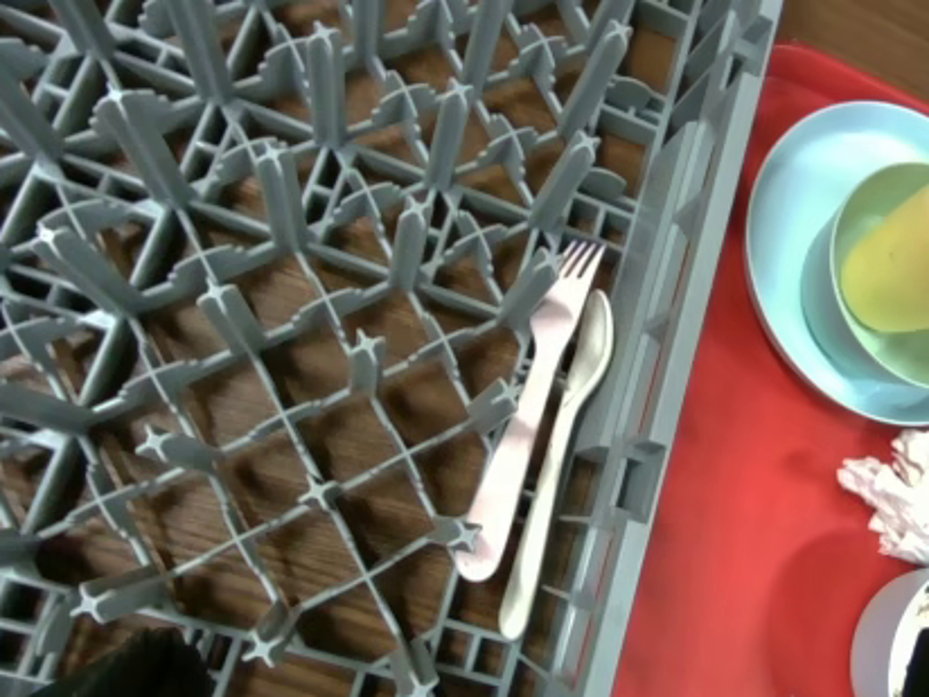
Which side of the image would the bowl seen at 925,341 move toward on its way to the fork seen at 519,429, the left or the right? Left
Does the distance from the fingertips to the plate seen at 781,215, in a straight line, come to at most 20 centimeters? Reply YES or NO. NO
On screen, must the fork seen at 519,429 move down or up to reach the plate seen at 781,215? Up
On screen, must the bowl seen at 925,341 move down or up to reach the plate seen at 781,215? Up
